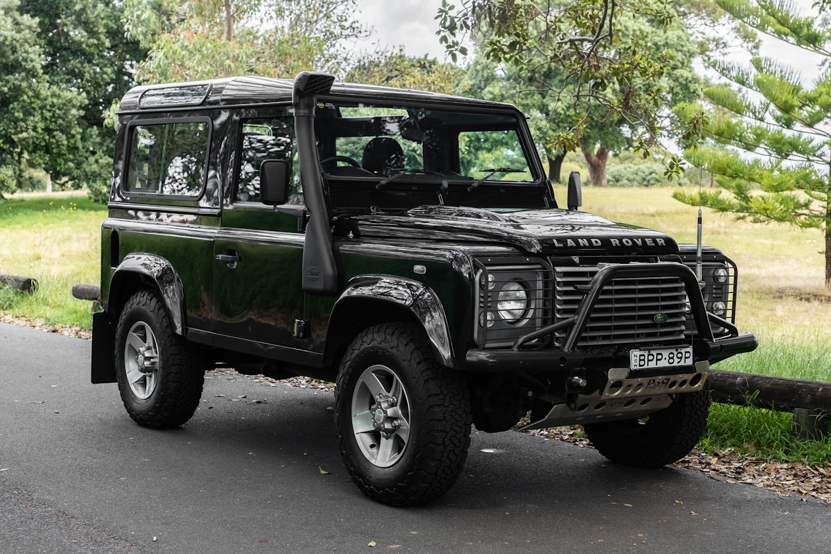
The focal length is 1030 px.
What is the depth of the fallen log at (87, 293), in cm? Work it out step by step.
Endpoints: (71, 290), (100, 293)
Physical span: about 37.1 cm
Span in pixels = sqrt((100 - 71)^2 + (293 - 290)^2) = 29 px
Distance = focal length * physical span / span in pixels = 1030 * 37.1 / 29 = 1317.7 cm
